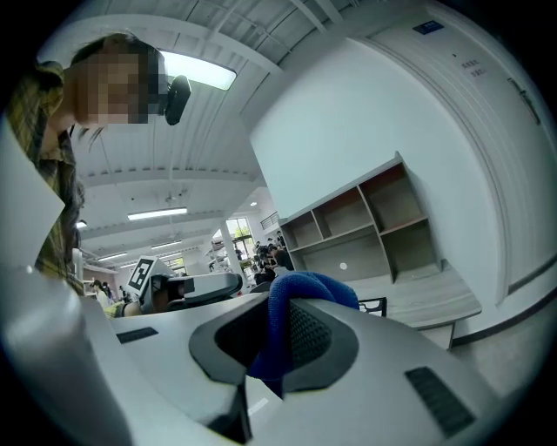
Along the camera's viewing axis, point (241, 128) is 1.66 meters out.
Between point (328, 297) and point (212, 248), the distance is 4.76 meters.
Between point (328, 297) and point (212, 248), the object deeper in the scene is point (212, 248).
